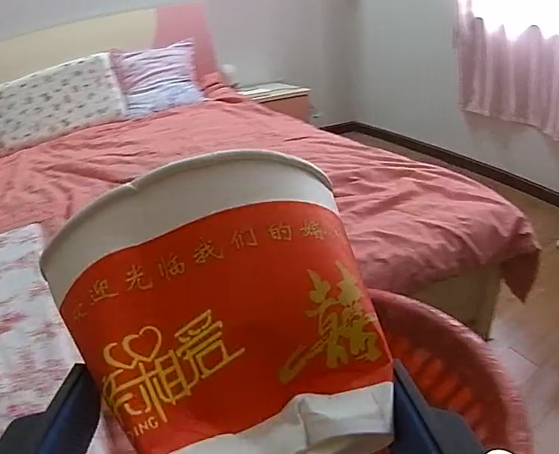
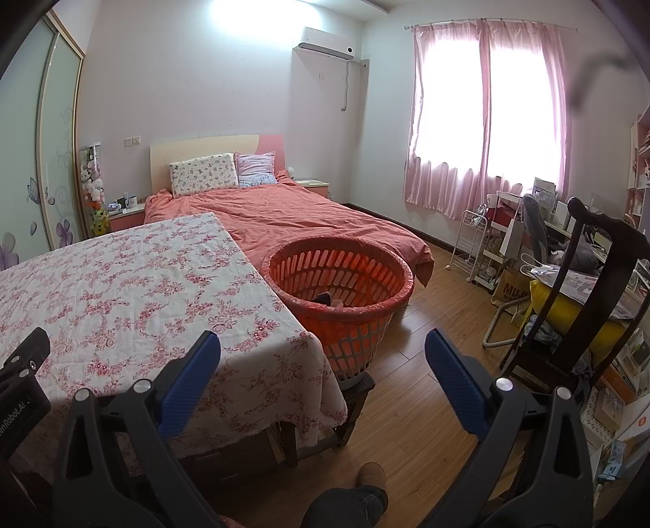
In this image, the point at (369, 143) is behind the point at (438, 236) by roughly 48 cm.
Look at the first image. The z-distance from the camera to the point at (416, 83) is 280 cm.
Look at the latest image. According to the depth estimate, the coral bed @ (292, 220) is 149 cm from the camera.
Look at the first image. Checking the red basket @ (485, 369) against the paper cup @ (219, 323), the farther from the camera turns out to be the red basket.
